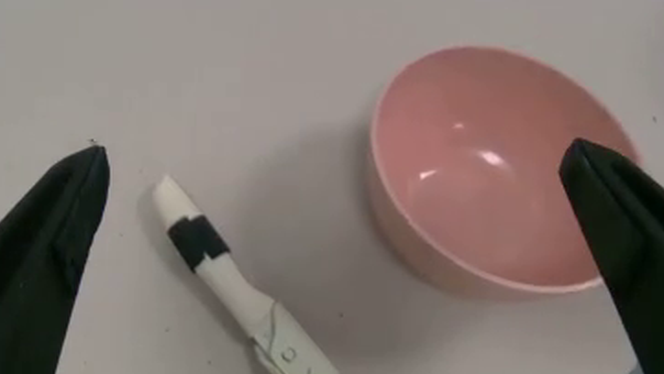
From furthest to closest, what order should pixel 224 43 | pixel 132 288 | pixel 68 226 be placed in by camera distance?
pixel 224 43 → pixel 132 288 → pixel 68 226

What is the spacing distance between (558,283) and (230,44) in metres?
0.260

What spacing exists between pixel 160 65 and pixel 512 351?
11.11 inches

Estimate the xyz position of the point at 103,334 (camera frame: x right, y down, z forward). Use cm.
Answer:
(-11.6, 7.5, 29.3)

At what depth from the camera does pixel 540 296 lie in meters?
0.279

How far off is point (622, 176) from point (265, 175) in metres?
0.268

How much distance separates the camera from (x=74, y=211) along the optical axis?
0.103m

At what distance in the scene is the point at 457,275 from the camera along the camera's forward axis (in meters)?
0.285

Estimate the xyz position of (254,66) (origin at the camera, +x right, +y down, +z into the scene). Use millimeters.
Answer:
(-55, -82, 410)

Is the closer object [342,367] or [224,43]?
[342,367]

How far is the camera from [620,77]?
479 mm

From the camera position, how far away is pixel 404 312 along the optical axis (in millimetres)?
334

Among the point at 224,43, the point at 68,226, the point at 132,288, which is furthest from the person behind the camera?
the point at 224,43

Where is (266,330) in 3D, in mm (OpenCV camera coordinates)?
(-34, 74, 303)

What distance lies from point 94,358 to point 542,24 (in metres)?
0.415

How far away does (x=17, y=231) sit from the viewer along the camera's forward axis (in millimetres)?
94

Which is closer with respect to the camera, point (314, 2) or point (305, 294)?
point (305, 294)

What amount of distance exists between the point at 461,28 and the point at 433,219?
0.612 ft

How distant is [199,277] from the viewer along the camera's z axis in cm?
32.0

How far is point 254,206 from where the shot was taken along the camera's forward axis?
351mm

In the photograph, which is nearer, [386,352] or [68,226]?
[68,226]

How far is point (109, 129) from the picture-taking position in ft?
1.180

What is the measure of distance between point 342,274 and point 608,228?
23.5 cm
